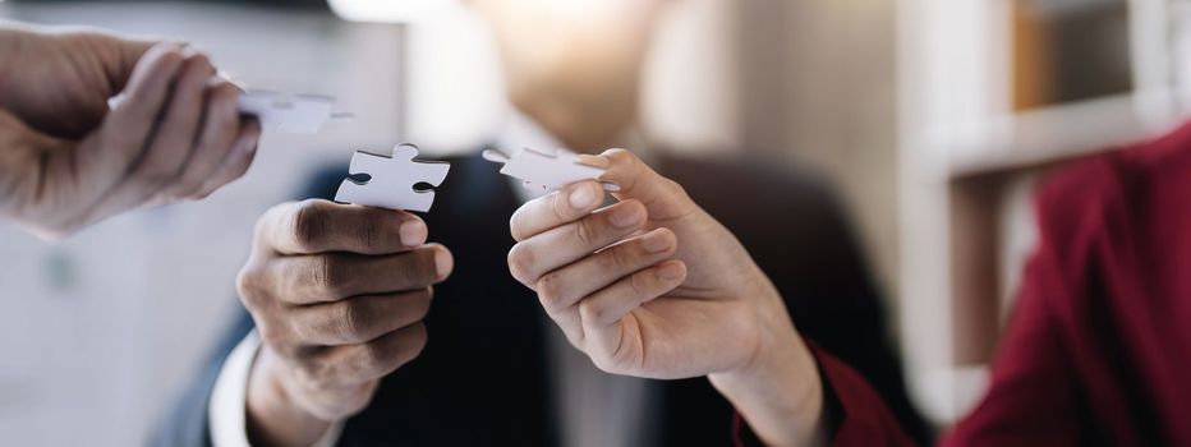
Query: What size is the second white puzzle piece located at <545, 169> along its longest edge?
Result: around 5.8 cm
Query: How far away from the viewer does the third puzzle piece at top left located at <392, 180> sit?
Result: around 60.6 cm
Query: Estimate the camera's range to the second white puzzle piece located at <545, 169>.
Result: around 61.5 cm
